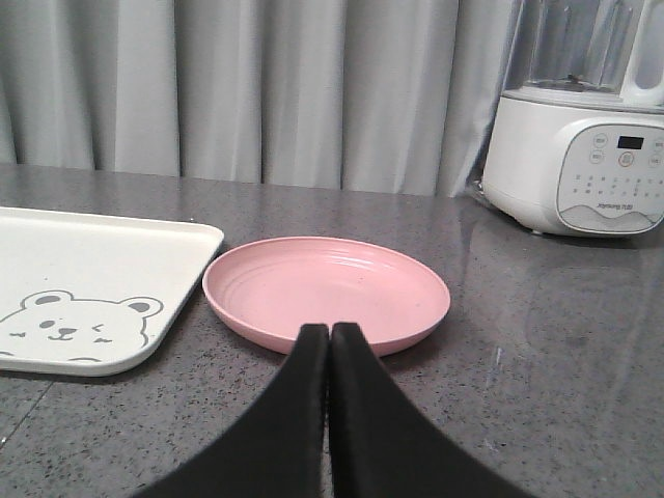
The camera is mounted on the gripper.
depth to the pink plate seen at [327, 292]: 45 cm
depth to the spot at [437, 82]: 78 cm
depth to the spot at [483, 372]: 36 cm
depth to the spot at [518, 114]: 67 cm
